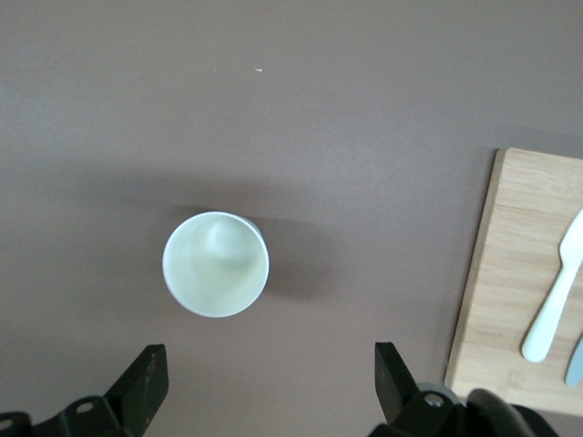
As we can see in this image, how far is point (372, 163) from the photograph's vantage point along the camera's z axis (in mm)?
317

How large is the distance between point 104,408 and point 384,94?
299mm

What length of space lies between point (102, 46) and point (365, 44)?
0.230m

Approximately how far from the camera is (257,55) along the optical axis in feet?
1.007

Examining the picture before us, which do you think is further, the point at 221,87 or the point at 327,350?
the point at 327,350

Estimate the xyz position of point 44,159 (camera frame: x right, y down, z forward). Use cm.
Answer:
(-22.6, -5.4, 31.6)

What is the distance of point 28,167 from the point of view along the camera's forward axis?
0.316 metres

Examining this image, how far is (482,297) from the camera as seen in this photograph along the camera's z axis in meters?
0.316

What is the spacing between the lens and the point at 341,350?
335 mm

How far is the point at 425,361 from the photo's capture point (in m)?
0.337

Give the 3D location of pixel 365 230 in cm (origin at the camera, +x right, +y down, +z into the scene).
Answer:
(6.6, 1.0, 32.4)

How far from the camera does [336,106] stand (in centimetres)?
31.2

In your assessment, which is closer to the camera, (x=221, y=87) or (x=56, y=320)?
(x=221, y=87)

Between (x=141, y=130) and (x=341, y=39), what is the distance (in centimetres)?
19.4

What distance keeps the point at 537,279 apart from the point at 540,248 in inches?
1.11

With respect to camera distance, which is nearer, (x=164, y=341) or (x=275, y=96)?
(x=275, y=96)

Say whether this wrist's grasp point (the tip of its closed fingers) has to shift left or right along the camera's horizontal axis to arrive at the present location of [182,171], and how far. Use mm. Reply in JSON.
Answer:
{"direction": "left", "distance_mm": 89}

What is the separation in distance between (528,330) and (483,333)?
42 millimetres

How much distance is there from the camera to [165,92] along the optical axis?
0.310 m

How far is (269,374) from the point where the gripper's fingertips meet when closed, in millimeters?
196

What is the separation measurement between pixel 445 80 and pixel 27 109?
1.221 feet

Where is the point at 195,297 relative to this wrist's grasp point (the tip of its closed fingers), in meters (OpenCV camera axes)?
(-0.062, -0.002, 0.098)

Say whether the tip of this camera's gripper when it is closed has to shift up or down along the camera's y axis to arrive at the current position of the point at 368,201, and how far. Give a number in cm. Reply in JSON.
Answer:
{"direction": "up", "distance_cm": 7.6}

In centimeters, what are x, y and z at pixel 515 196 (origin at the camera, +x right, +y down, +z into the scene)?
(19.3, -2.1, 30.5)

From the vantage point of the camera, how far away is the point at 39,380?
33.7cm
